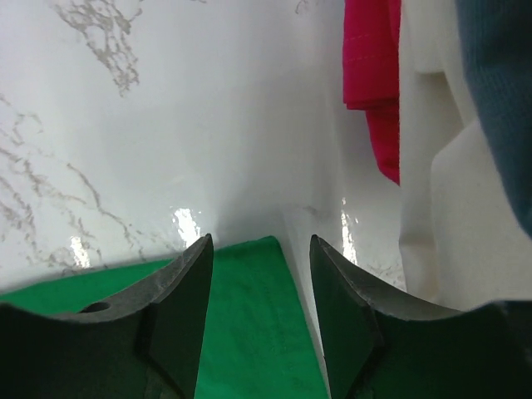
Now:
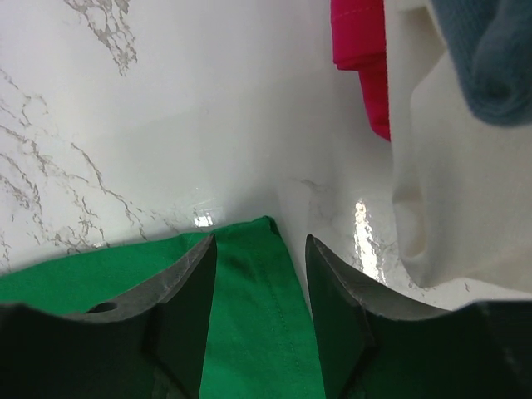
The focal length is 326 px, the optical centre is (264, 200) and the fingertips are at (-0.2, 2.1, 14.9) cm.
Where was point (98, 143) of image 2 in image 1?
[92, 160]
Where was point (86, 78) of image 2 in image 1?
[84, 98]
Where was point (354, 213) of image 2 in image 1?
[354, 241]
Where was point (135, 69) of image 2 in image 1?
[136, 91]
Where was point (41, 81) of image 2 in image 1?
[36, 99]
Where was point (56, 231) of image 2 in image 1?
[51, 252]
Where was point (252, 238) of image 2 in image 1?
[255, 260]
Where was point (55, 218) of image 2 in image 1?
[49, 238]
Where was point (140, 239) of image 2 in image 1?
[139, 261]
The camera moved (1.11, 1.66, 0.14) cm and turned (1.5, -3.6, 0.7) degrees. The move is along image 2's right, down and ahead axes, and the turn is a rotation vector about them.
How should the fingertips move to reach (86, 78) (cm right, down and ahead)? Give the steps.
Same point in image 1: (84, 98)
Lens distortion: small
Without the rotation = (84, 98) rotated by (-1.5, 3.6, -0.7) degrees = (110, 112)
Parallax in y = 112 - 78 = 34 px
Pixels from centre = 112 - 200 = -88 px
Depth = (focal length * move down - pixels from centre * move ahead) / parallax = (326 * 1.66 - (-88) * 0.14) / 34 = (541.16 - (-12.32)) / 34 = 553.48 / 34 = 16.3 cm
Right of the camera = (x - centre x) * depth / focal length = (86 - 264) * 16.3 / 326 = -8.9 cm
Down from the camera = (y - centre y) * depth / focal length = (78 - 200) * 16.3 / 326 = -6.1 cm
From the fingertips = (right, down, depth) - fingertips = (-8.9, -6.1, 16.3) - (-0.2, 2.1, 14.9) = (-8.7, -8.2, 1.4) cm
Between the fingers? no
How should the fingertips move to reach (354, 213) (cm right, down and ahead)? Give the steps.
Same point in image 1: (354, 241)
Lens distortion: small
Without the rotation = (354, 241) rotated by (-1.5, 3.6, -0.7) degrees = (377, 249)
Parallax in y = 249 - 213 = 36 px
Pixels from centre = 249 - 200 = 49 px
Depth = (focal length * move down - pixels from centre * move ahead) / parallax = (326 * 1.66 - 49 * 0.14) / 36 = (541.16 - 6.86) / 36 = 534.3 / 36 = 14.8 cm
Right of the camera = (x - centre x) * depth / focal length = (354 - 264) * 14.8 / 326 = 4.1 cm
Down from the camera = (y - centre y) * depth / focal length = (213 - 200) * 14.8 / 326 = 0.6 cm
From the fingertips = (right, down, depth) - fingertips = (4.1, 0.6, 14.8) - (-0.2, 2.1, 14.9) = (4.3, -1.5, -0.1) cm
Between the fingers? maybe
